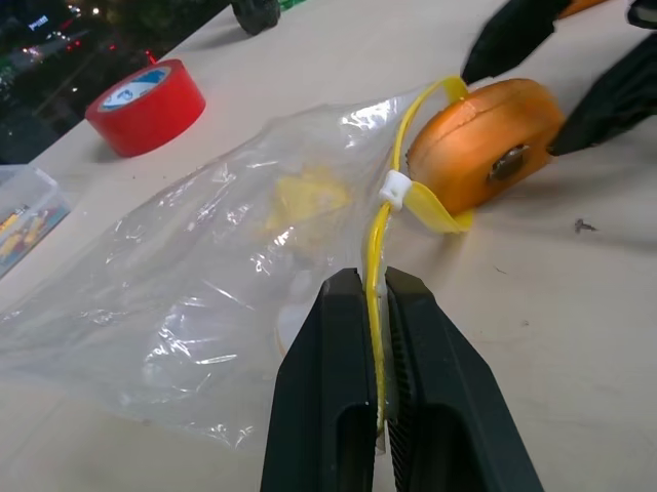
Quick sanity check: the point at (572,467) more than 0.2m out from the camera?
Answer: no
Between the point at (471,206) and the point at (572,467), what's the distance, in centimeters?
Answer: roughly 10.5cm
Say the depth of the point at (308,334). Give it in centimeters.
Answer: roughly 7.4cm
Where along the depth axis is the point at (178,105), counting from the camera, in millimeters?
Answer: roughly 371mm
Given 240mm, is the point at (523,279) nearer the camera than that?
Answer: yes
